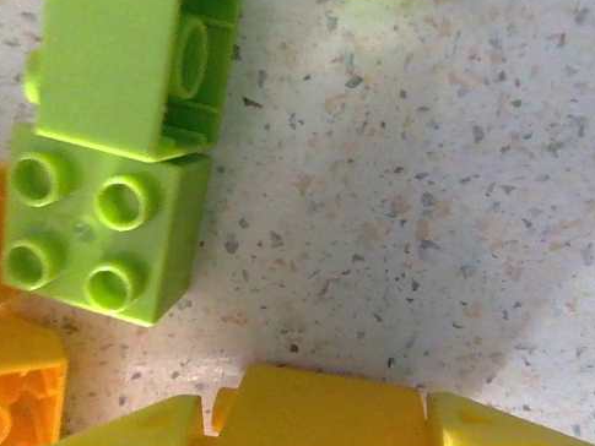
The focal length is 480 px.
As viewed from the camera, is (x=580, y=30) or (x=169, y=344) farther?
(x=169, y=344)

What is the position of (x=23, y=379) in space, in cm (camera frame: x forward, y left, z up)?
(10.3, 5.9, -3.4)

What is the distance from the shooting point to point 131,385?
0.383 ft

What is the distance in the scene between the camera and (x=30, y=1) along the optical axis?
0.100 meters

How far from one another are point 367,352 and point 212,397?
3.9 centimetres

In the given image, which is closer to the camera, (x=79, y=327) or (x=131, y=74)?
(x=131, y=74)

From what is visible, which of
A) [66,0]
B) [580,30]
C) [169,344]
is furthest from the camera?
[169,344]

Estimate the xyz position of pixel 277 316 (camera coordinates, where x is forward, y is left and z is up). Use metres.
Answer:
(0.108, 0.004, -0.021)

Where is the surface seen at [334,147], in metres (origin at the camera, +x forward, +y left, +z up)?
(0.098, -0.008, 0.015)

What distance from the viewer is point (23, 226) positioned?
88 millimetres

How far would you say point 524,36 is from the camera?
3.53 inches

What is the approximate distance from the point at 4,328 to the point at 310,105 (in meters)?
0.082

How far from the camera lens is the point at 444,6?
0.090 m

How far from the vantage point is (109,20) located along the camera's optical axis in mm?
68

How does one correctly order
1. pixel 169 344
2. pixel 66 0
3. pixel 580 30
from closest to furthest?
pixel 66 0 < pixel 580 30 < pixel 169 344

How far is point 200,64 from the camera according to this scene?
0.084 metres

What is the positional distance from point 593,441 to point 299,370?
69 millimetres

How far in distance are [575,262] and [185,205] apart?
7.9cm

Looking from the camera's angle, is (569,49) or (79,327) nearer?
(569,49)

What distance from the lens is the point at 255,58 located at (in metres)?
0.097

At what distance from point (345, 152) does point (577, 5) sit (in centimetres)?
5.0

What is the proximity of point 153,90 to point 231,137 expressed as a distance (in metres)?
0.032

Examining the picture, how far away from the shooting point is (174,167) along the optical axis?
0.083 m
